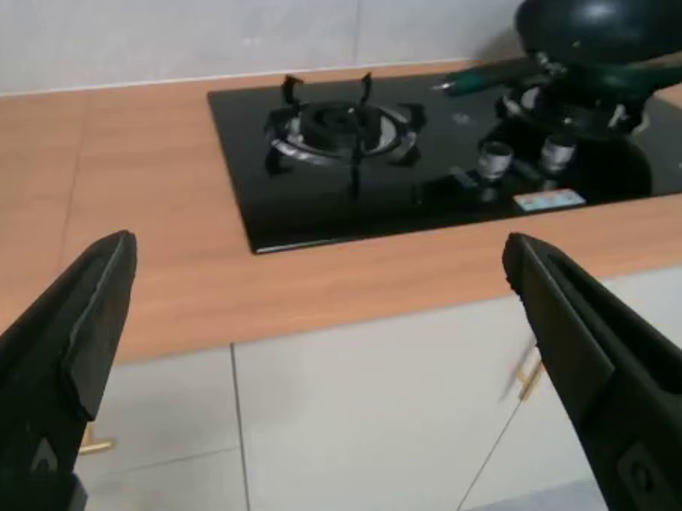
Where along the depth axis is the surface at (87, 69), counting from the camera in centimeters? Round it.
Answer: 77 cm
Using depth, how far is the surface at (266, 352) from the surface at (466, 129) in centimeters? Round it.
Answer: 47 cm
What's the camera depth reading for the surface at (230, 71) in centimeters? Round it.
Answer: 85 cm
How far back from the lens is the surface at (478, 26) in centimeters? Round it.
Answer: 97 cm
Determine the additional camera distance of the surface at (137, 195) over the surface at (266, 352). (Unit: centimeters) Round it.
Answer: 8 cm
